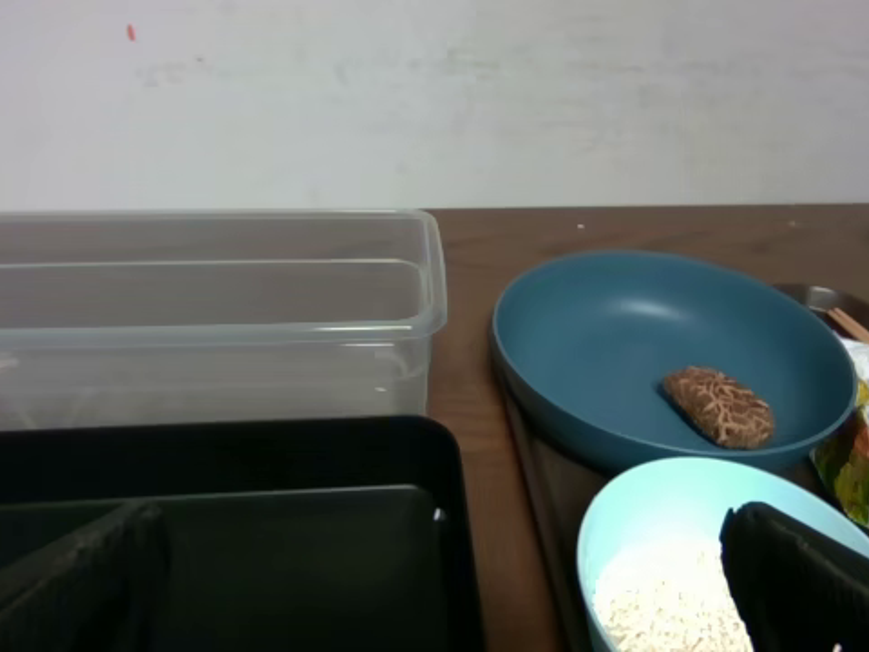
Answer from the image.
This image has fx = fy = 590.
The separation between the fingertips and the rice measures 7.2 in.
